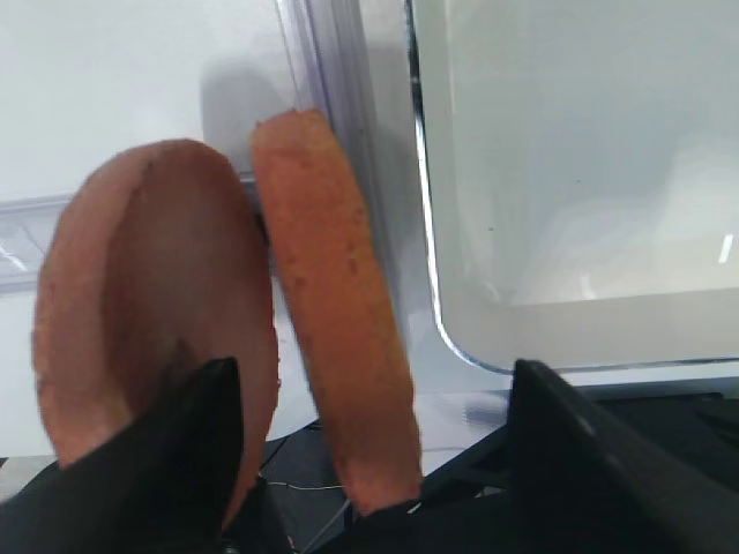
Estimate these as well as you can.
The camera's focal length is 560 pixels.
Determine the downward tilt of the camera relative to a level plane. 54 deg.
